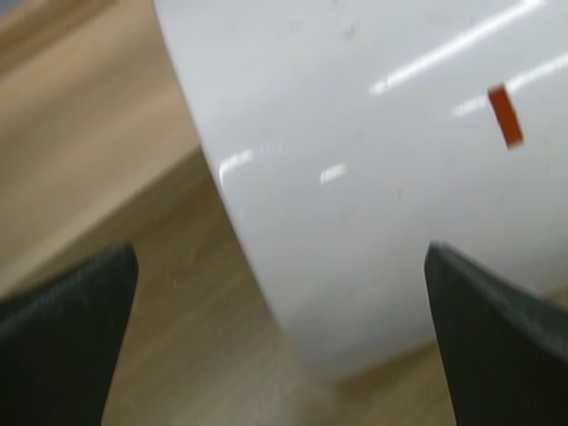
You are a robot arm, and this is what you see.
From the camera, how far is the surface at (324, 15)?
The depth of the surface at (324, 15) is 204 millimeters.
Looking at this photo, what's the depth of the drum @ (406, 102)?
The depth of the drum @ (406, 102) is 194 millimeters.
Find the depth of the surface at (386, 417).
The surface at (386, 417) lies at roughly 386 millimeters from the camera.
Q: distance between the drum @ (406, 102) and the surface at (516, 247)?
The distance of the drum @ (406, 102) from the surface at (516, 247) is about 74 millimeters.
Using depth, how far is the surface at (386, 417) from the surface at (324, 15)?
From the surface at (386, 417) to the surface at (324, 15) it is 294 millimeters.
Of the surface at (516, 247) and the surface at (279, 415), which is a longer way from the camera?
Of the surface at (516, 247) and the surface at (279, 415), the camera is farther from the surface at (279, 415).
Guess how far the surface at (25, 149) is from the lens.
Seen from the camera, the surface at (25, 149) lies at a depth of 493 millimeters.
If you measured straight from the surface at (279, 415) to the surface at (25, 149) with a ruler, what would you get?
The segment joining the surface at (279, 415) and the surface at (25, 149) has a length of 328 millimeters.
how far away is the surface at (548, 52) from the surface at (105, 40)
The vector from the surface at (105, 40) to the surface at (548, 52) has a length of 446 millimeters.
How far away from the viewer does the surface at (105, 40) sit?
The distance between the lens and the surface at (105, 40) is 524 millimeters.
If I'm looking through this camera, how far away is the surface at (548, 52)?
In this image, the depth of the surface at (548, 52) is roughly 190 millimeters.
